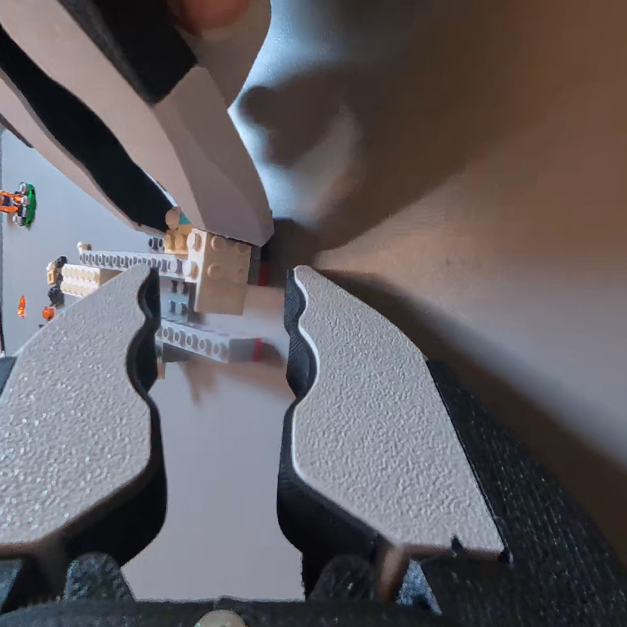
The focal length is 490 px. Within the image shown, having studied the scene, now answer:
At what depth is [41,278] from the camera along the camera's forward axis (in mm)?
309

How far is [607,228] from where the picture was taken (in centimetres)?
10.1

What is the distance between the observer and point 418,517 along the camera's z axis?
7.0cm

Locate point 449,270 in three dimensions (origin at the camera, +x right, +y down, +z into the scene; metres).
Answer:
(0.029, -0.010, 0.120)

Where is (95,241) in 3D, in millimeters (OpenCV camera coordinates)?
(-120, -39, 249)

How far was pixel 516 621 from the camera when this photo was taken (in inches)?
2.42

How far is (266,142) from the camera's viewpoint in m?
0.162

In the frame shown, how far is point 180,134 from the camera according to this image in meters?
0.101

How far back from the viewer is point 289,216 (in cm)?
15.3

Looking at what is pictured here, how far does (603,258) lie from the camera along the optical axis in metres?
0.101

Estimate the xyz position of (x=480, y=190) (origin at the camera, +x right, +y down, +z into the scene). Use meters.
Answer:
(0.034, -0.027, 0.116)

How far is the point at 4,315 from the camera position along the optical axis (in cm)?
37.1
